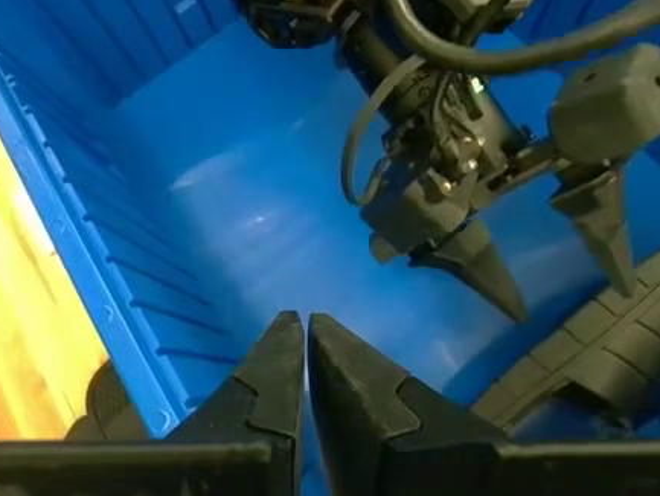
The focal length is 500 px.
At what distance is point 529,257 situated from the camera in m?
0.442

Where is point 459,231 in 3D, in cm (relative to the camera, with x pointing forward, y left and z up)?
(33.1, -8.2, 1.1)

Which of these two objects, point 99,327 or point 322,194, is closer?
point 99,327

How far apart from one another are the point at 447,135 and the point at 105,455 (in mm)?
239

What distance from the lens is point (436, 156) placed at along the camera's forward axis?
9.55 inches

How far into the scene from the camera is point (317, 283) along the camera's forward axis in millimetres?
456

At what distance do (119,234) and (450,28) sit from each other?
23.0cm

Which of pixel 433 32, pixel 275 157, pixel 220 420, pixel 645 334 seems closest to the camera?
pixel 220 420

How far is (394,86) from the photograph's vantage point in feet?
0.872

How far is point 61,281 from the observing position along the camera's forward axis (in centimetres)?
48.3

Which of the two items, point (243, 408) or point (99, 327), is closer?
point (243, 408)

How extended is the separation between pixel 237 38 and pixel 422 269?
31.7 centimetres

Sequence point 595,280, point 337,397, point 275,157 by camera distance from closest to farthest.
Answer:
point 337,397 < point 595,280 < point 275,157

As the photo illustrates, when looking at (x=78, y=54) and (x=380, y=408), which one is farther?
(x=78, y=54)

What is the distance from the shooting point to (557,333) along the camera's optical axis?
1.092 feet

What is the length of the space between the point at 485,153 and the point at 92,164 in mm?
287

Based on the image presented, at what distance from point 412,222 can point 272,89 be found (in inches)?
12.27

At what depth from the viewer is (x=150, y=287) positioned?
12.17 inches

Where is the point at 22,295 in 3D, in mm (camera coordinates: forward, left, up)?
(483, 320, -49)

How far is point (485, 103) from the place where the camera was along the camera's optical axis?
0.899 ft

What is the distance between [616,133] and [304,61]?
0.360 metres

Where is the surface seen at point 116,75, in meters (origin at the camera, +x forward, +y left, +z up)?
(0.488, 0.219, 0.177)

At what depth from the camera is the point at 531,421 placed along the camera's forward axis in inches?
13.04
